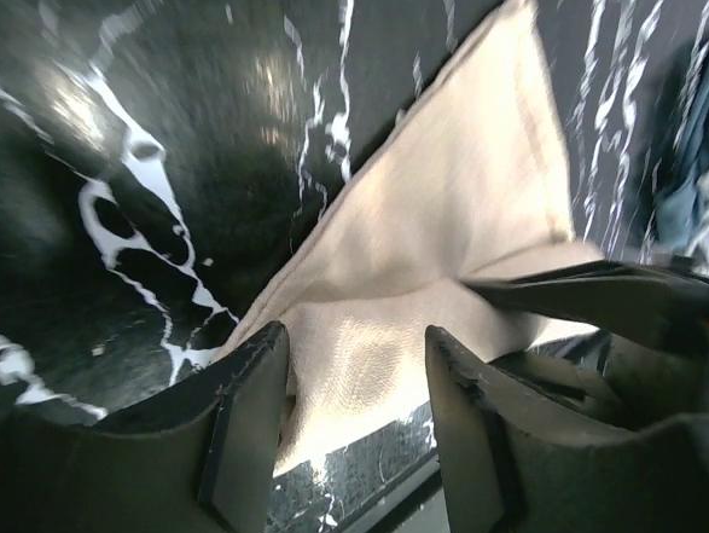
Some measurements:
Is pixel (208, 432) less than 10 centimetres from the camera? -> Yep
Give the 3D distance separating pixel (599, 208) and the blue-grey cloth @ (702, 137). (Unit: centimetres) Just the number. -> 17.1
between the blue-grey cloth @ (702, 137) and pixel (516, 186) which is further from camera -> blue-grey cloth @ (702, 137)
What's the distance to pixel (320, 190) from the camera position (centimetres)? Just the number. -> 16.9
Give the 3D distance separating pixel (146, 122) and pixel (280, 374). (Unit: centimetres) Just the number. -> 7.6
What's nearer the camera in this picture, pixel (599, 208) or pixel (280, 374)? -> pixel (280, 374)
